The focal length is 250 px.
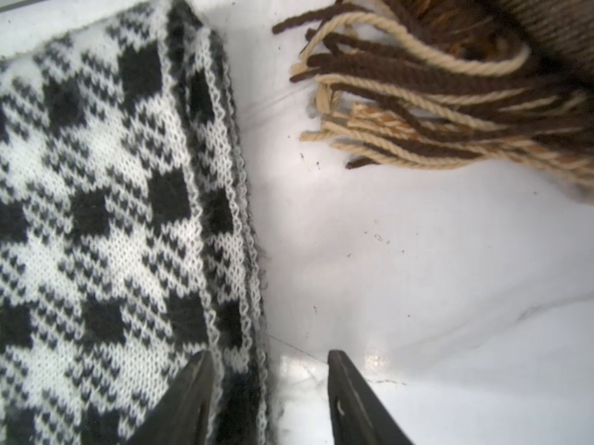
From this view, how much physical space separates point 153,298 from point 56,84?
10.2 cm

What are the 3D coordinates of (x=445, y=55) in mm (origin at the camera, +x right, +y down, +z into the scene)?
(55, -59, 100)

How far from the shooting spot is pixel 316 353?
0.435 feet

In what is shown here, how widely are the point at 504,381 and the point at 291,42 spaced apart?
187 mm

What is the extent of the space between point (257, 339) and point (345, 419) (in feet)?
0.163

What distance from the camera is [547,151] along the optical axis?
0.350ft

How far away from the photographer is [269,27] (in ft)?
0.440

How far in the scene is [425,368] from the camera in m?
0.129

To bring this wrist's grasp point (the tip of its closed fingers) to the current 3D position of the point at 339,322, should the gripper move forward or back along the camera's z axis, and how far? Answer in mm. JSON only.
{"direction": "forward", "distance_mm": 37}

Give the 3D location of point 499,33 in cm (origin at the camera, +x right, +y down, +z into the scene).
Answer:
(7.6, -6.7, 10.4)

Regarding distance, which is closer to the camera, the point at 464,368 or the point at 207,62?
the point at 207,62

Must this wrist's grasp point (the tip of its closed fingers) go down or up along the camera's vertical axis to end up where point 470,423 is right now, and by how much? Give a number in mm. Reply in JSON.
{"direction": "down", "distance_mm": 38}

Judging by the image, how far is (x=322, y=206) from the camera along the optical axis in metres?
0.133

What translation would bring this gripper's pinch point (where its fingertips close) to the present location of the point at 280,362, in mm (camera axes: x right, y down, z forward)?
(0, 20, 39)

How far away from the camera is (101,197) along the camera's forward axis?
10.9 cm

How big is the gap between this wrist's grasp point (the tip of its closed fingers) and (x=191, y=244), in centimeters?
5.8

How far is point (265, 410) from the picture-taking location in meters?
0.118

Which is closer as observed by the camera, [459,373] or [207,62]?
[207,62]

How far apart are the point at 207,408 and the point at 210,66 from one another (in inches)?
4.79

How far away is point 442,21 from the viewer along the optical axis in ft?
0.356

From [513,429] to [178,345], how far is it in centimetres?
16.1

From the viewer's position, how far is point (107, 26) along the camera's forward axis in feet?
0.319

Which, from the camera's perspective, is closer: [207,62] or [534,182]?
[207,62]

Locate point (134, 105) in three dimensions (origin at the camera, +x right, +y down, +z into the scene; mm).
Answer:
(-70, -47, 100)
